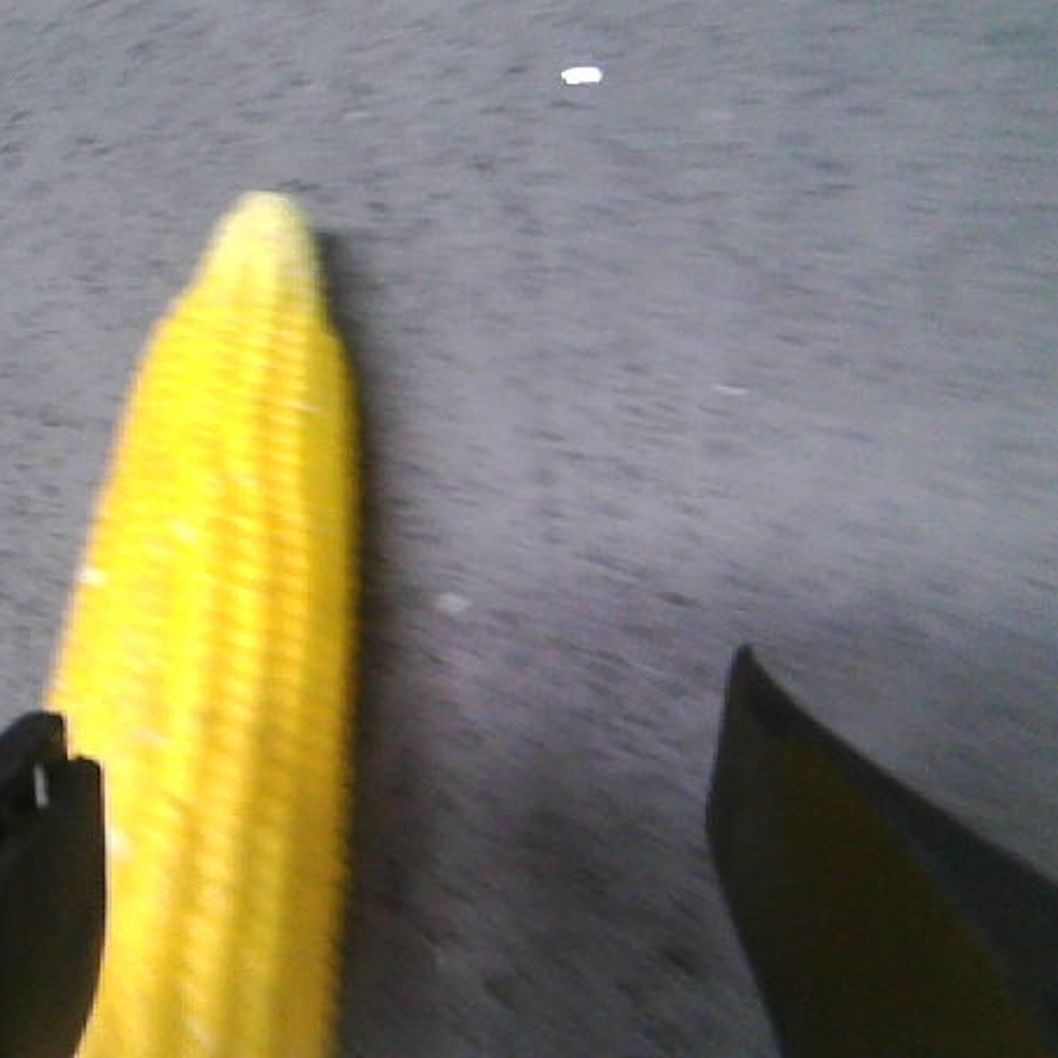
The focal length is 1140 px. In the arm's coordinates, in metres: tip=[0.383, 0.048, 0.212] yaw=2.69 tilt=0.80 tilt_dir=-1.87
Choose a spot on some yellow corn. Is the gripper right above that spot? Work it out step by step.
Yellow corn: at (201, 674)
Spot straight below the gripper: (494, 881)
Gap right in the picture ≈ -0.040 m
Gap up in the picture ≈ 0.027 m
Picture right, in the arm's axes = (cos(yaw), sin(yaw)) = (cos(2.69), sin(2.69)) = (-0.900, 0.436)
Picture up, in the arm's axes = (-sin(yaw), cos(yaw)) = (-0.436, -0.900)
Move = gap right · picture right + gap up · picture up = -0.040 · (-0.900, 0.436) + 0.027 · (-0.436, -0.900) = (0.024, -0.042) m
Target = tip + move = (0.383, 0.048) + (0.024, -0.042) = (0.407, 0.006) m
Length of the move = √(0.024² + (-0.042)²) = 0.048 m
Lined up (within 0.02 m)? 0.048 ≥ 0.02, so no
